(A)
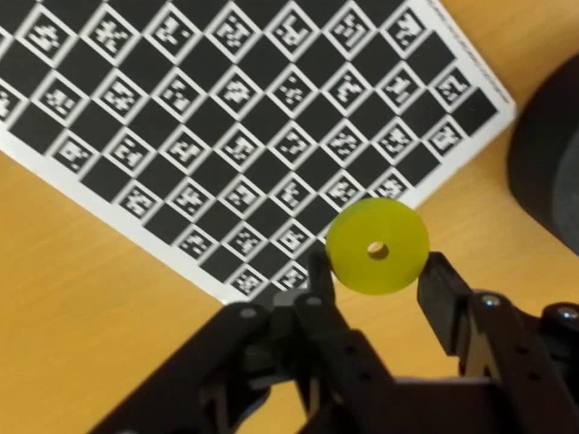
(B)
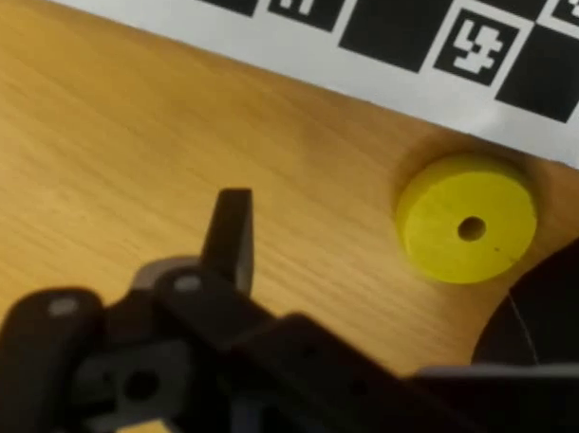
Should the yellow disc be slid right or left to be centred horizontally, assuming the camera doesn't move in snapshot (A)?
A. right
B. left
B

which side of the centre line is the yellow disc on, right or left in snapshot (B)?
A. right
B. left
A

